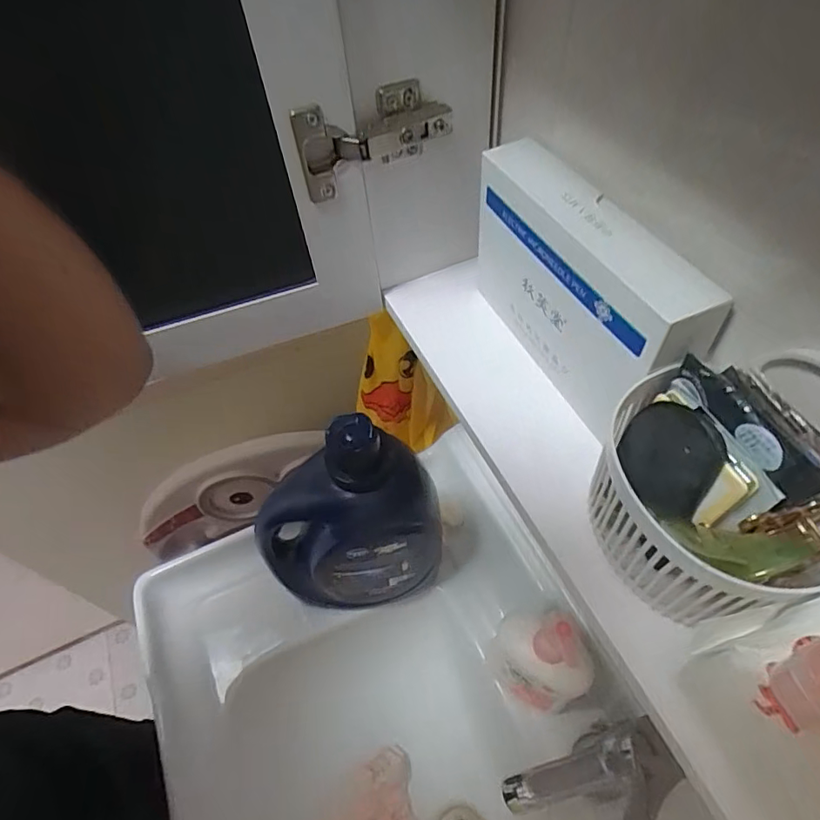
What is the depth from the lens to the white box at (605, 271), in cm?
34.2
